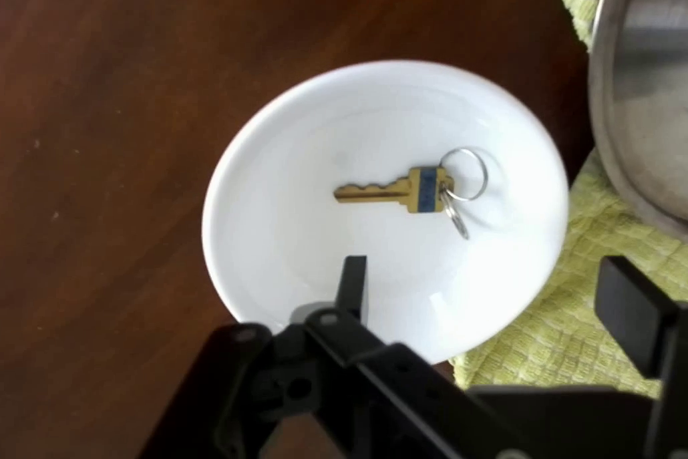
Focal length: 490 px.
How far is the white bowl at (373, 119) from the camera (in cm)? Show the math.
Physical size ≈ 12.7 cm
Edges: (215, 170), (563, 238)
Size in pixels = √((563 - 215)² + (238 - 170)²) = 355 px
Depth = focal length · physical size / size in pixels = 490 · 12.7 / 355 = 17.5 cm
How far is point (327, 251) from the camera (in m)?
0.207
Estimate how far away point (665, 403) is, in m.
0.081
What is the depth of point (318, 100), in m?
0.150
